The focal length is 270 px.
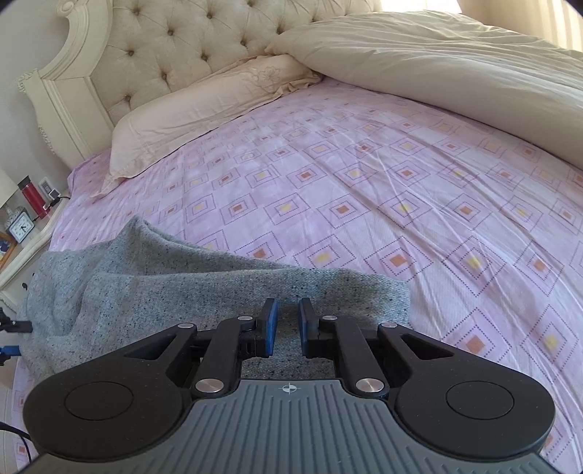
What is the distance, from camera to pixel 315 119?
439mm

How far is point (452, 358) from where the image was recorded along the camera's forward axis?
0.199ft

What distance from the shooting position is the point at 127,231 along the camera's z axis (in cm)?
28.9

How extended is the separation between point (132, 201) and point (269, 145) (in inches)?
10.65

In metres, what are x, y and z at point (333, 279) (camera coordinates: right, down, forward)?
(0.025, 0.020, 0.150)

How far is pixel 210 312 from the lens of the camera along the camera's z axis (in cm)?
17.7

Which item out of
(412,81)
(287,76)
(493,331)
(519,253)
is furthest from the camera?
(287,76)

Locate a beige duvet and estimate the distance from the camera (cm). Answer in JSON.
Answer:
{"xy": [456, 66], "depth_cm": 30.2}

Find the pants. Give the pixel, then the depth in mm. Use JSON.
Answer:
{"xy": [146, 292], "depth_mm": 211}

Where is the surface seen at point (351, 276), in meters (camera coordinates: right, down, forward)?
(0.035, 0.018, 0.149)

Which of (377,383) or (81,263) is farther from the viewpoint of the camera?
(81,263)

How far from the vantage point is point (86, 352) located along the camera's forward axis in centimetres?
19.3

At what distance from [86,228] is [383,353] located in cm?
59.8

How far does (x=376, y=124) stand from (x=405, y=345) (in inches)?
14.44

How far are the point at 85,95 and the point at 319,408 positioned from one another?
1.189 metres

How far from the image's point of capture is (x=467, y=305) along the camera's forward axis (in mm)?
145

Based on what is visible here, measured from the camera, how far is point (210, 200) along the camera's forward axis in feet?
1.080

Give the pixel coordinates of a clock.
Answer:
(22, 228)

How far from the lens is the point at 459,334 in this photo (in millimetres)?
134

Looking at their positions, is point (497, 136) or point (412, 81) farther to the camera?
point (412, 81)
